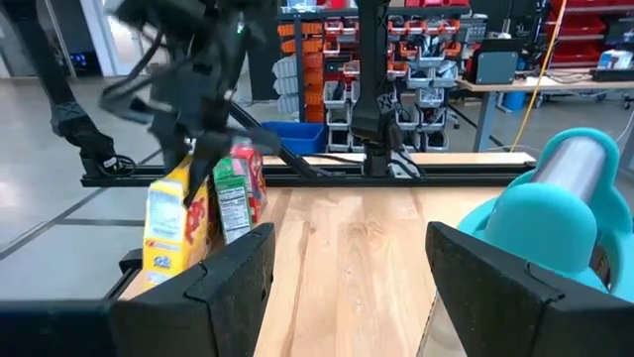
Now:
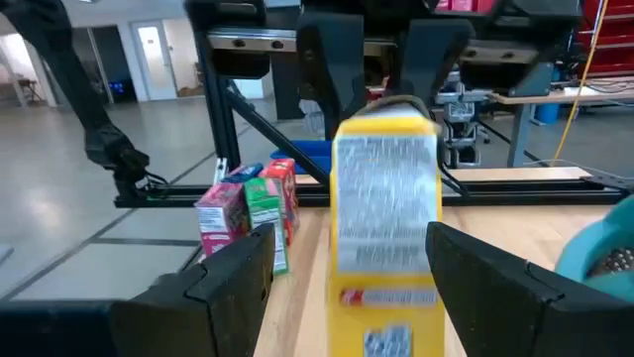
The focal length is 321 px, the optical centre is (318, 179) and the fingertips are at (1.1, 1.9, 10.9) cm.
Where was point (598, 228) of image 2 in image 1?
[490, 205]
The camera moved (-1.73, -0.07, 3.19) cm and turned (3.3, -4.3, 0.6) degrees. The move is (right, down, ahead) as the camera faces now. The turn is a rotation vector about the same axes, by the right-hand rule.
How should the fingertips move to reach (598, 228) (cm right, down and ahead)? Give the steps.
In image 1: (490, 205)
Lens distortion: small
Corrected for the turn = (490, 205) rotated by (-3.3, 4.3, -0.6) degrees = (524, 223)
Parallax in x = 524 - 598 = -74 px
Pixels from centre = 524 - 318 = 206 px
Depth = (focal length * move right - pixels from centre * move ahead) / parallax = (321 * (-1.73) - 206 * 3.19) / (-74) = (-555.33 - 657.14) / (-74) = -1212.47 / (-74) = 16.4 cm
Right of the camera: about 14.5 cm
Down from the camera: about 2.5 cm
Offset = (right, down, depth) - fingertips = (14.5, 2.5, 16.4) - (1.1, 1.9, 10.9) = (13.4, 0.6, 5.5) cm
Would closing now pinch that exact spot? no
